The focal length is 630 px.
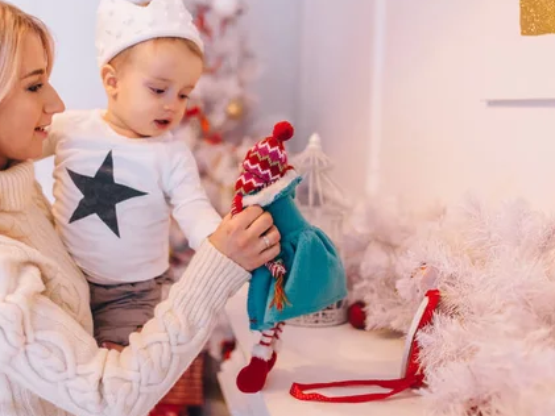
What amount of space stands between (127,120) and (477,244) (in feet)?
2.36

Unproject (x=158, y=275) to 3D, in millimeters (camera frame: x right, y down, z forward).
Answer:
(-258, 148, 1373)

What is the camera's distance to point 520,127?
1223mm

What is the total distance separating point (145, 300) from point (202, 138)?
3.10 feet

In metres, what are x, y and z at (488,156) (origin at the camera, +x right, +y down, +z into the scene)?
(0.44, -0.11, 1.34)

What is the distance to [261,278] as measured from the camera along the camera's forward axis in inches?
44.0

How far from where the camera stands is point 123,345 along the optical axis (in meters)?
1.30

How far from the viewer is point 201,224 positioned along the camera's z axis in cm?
125

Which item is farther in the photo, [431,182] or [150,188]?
[431,182]

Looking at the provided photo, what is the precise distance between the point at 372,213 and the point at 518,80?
0.45m

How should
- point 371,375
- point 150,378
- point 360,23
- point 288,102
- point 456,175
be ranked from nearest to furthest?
point 150,378
point 371,375
point 456,175
point 360,23
point 288,102

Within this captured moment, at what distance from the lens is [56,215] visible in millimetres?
1321

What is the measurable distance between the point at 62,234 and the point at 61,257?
10cm

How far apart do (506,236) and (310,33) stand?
167 cm

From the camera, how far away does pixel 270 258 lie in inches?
43.3

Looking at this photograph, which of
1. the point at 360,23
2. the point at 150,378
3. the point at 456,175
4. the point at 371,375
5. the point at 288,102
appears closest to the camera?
the point at 150,378

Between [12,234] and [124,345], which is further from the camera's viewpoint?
[124,345]

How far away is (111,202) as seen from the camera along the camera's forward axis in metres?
1.28

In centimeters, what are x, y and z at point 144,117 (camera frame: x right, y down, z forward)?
(-27, -18, 126)

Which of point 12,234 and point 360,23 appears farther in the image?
point 360,23

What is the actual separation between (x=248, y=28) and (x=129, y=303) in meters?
1.50

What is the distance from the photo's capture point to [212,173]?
2111 mm

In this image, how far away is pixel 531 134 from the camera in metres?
1.19
